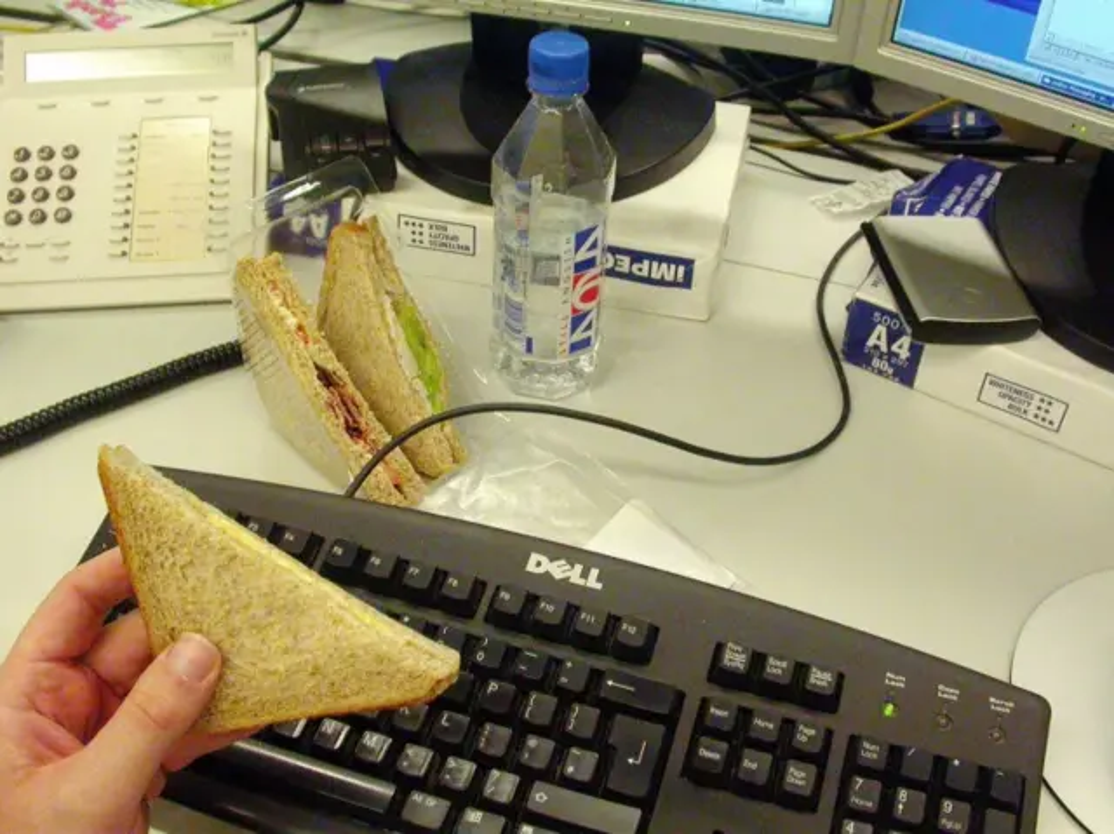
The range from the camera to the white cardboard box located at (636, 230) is 118.5 centimeters.
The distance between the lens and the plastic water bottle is 113.2 centimeters.
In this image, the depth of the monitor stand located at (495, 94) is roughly 126.4 centimeters.
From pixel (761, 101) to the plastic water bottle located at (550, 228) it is 34.0 centimeters.
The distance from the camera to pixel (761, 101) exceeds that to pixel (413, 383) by 31.0 centimeters.
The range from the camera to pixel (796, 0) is 115.3 centimeters.
